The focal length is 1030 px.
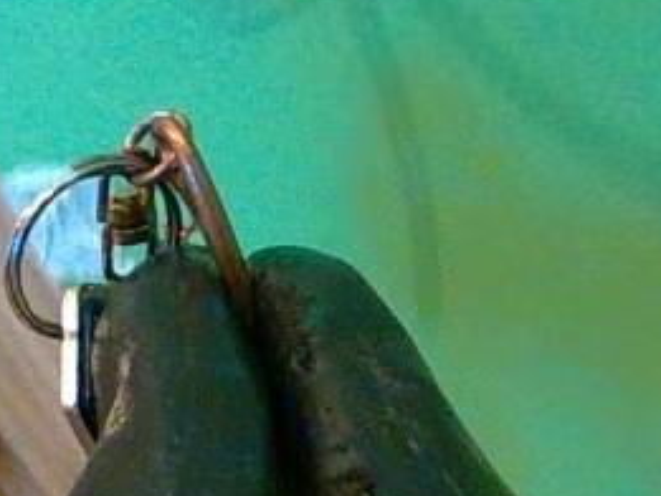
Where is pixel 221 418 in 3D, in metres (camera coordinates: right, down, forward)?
(-0.008, 0.012, 0.070)

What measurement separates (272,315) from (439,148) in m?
0.06

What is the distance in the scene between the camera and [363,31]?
131mm

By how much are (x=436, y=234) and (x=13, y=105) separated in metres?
0.08

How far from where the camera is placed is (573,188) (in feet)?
0.43

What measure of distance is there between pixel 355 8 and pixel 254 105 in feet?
0.08

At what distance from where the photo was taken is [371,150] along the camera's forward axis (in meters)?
0.14

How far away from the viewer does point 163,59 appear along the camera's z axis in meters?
0.15

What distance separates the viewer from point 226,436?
0.07 m

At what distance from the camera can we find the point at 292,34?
0.14 meters

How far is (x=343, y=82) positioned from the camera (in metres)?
0.14

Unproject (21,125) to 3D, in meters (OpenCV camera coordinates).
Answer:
(-0.055, -0.022, 0.176)

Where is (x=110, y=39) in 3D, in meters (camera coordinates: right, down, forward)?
(-0.034, -0.032, 0.153)

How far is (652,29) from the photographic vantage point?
115 millimetres

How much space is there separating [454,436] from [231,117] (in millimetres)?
88

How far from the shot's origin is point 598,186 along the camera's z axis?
12.8 cm
